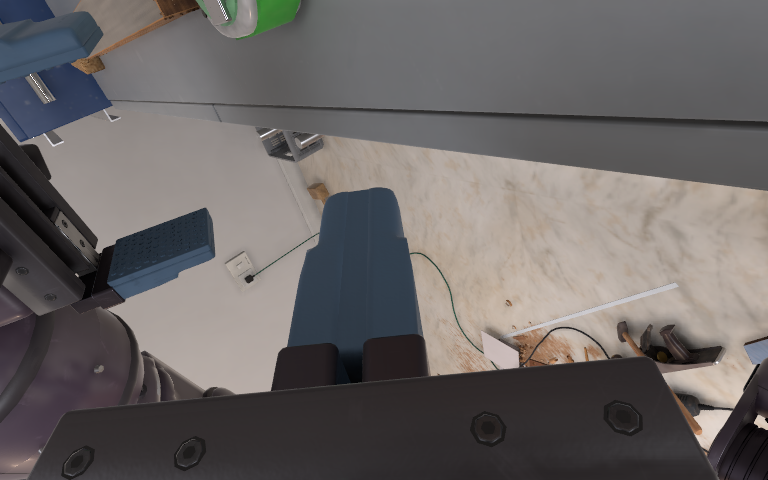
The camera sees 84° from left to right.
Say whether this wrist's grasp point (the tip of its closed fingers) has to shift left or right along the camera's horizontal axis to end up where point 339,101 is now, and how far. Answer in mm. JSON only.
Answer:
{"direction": "left", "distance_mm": 20}

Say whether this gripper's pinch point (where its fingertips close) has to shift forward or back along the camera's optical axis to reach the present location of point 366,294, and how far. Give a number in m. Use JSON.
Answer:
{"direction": "back", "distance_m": 0.043}

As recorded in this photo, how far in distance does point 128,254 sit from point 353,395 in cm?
20.9

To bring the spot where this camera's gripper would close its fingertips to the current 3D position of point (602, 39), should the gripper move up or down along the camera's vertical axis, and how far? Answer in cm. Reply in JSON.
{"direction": "up", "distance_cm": 5.5}

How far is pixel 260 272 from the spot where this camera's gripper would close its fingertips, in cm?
239.7

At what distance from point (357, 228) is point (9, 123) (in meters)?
1.056

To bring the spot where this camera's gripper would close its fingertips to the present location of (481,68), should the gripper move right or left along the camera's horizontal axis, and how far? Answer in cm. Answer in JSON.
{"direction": "right", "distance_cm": 3.9}

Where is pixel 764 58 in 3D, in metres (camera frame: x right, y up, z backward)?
(0.085, 0.040, -0.096)

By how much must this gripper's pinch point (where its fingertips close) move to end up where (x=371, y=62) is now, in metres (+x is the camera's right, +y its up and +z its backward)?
(-0.002, 0.081, -0.064)

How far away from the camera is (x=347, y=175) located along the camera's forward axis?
2.029m

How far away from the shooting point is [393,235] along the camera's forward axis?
10.2 centimetres

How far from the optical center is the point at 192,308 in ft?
7.294

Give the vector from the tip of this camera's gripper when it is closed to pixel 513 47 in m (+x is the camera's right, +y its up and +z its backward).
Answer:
(0.046, 0.062, -0.008)

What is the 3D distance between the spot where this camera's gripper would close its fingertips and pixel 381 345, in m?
0.057

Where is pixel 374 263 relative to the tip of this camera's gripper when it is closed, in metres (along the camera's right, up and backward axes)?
(0.002, -0.005, 0.037)

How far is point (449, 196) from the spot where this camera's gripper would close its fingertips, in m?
1.437

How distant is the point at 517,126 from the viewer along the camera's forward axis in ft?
0.517

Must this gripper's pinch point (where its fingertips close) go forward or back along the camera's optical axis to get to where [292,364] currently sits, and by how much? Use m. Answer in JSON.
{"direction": "back", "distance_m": 0.054}

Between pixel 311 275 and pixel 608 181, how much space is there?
111.2cm

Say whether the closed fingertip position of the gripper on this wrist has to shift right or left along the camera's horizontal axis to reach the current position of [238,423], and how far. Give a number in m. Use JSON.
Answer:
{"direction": "left", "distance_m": 0.018}
